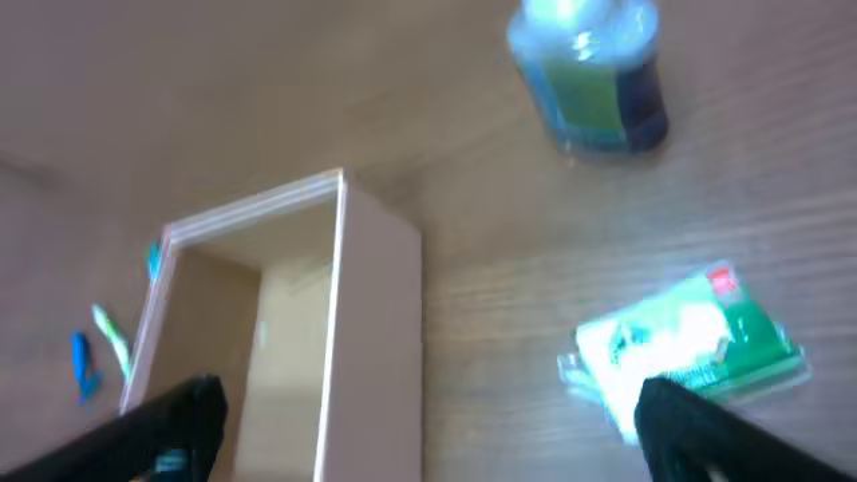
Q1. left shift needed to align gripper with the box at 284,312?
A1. Yes.

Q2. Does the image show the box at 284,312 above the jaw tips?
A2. Yes.

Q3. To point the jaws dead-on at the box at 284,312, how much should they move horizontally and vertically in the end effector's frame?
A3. Left by 132 millimetres, down by 158 millimetres.

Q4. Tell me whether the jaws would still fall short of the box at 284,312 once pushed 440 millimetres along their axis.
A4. No.

